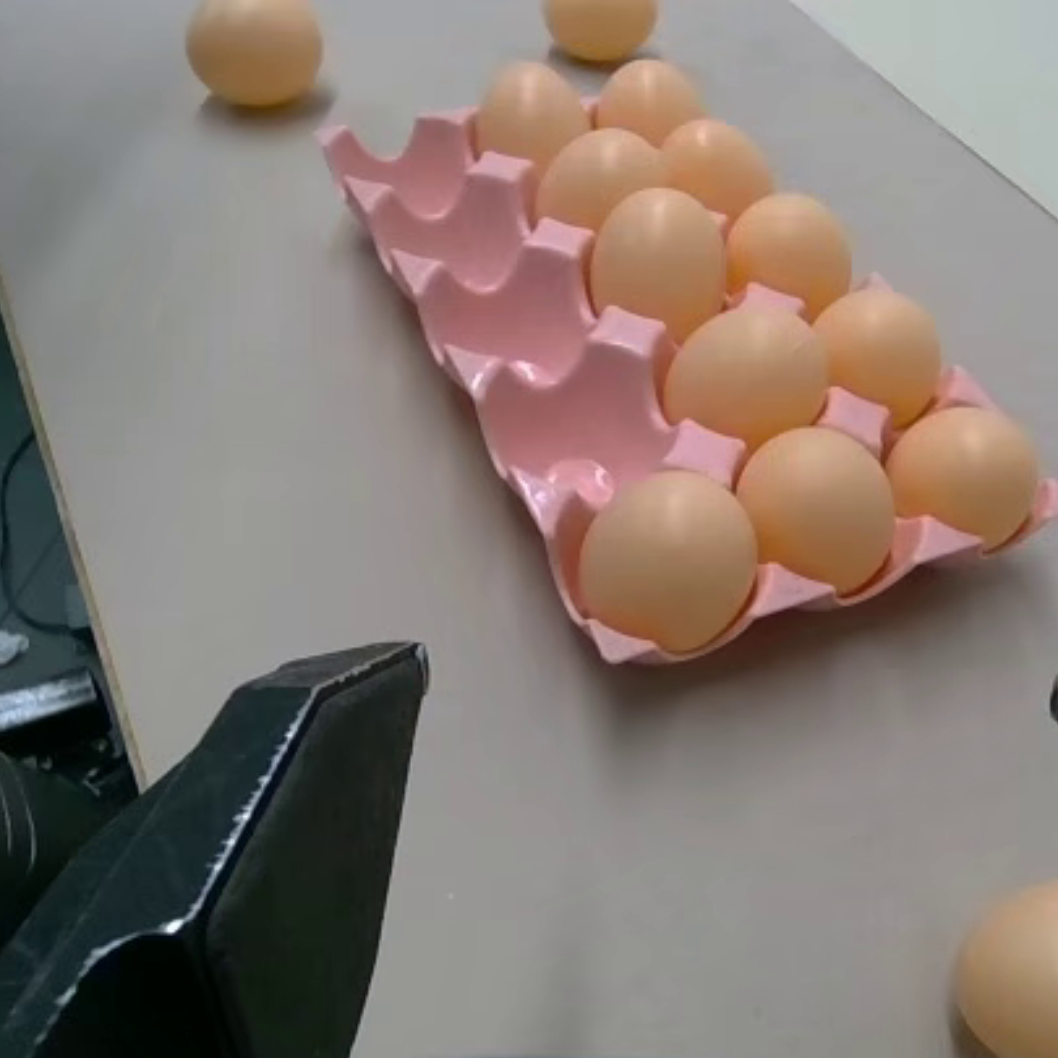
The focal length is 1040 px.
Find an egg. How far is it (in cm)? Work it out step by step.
Position in the image: (670, 547)
Opposite edges: (590, 523), (750, 589)
Apparent size = sqrt((750 - 590)**2 + (589 - 523)**2) = 173 px
Physical size ~ 3.9 cm
Distance from the camera = focal length * physical size / apparent size = 1040 * 3.9 / 173 = 23.4 cm
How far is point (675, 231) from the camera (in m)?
0.293
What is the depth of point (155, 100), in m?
0.399
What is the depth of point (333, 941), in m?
0.074
